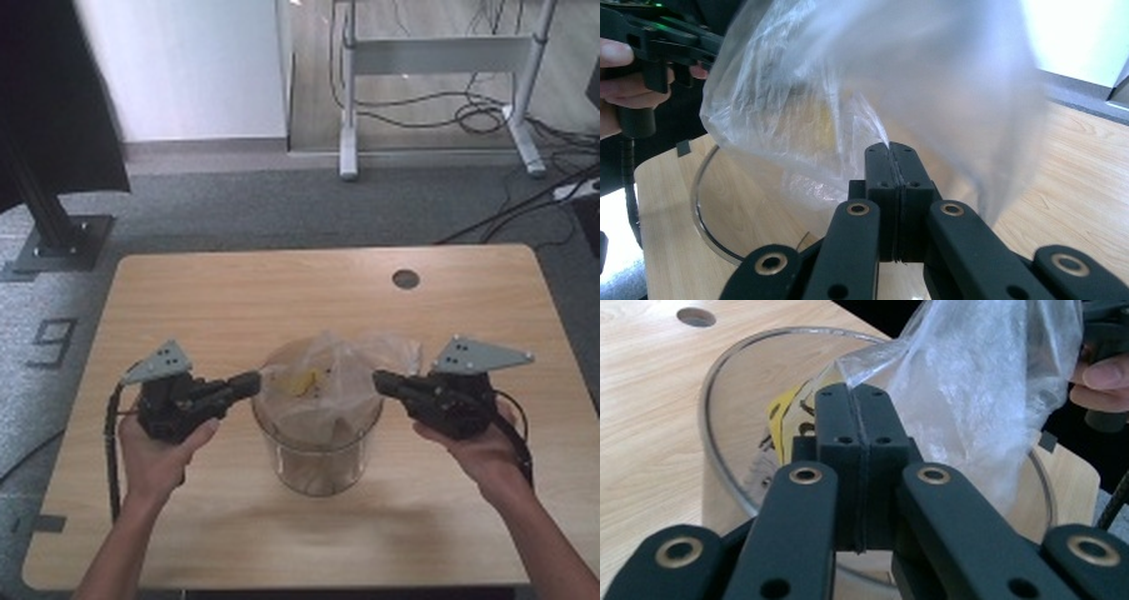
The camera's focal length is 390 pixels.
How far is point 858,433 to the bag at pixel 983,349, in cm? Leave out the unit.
9.3
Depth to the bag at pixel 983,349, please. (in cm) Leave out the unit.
16.2
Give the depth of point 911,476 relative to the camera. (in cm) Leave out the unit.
8.0
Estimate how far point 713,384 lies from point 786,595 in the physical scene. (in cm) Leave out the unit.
12.4
